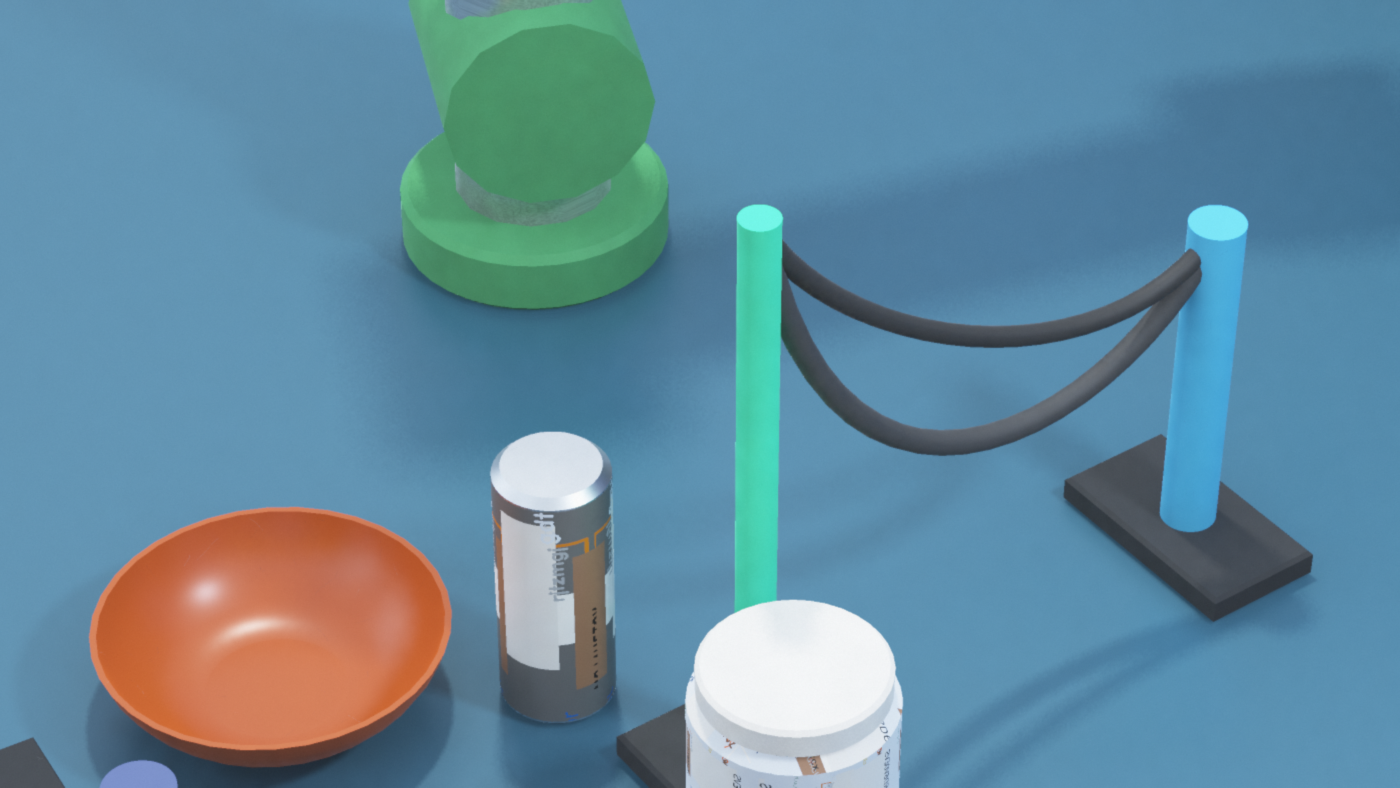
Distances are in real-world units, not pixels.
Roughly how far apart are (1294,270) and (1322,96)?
16.4cm

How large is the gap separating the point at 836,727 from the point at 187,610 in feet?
1.22

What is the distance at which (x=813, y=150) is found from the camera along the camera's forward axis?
208.8 centimetres

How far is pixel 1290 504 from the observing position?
1.86 meters

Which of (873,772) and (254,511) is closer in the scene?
(873,772)

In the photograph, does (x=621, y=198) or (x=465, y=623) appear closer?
(x=465, y=623)

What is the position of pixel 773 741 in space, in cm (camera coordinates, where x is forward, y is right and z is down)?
(154.5, 3.0, 14.0)

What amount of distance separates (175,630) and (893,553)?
34.1 cm

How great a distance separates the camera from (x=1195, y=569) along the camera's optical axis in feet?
5.89

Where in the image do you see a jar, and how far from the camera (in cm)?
(793, 702), 155.5 cm

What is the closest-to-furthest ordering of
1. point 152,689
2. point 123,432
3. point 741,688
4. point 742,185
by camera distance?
1. point 741,688
2. point 152,689
3. point 123,432
4. point 742,185

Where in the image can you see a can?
[554,576]

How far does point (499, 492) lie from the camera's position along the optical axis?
1662mm

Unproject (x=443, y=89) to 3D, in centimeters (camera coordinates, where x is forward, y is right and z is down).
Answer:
(190.8, -12.7, -15.1)

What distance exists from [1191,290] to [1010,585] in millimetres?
177

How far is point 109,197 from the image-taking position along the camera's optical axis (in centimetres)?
205.5

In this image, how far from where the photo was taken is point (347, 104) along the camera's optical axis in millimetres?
2123

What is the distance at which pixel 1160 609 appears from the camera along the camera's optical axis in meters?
1.80

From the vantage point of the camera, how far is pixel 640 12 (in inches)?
86.42
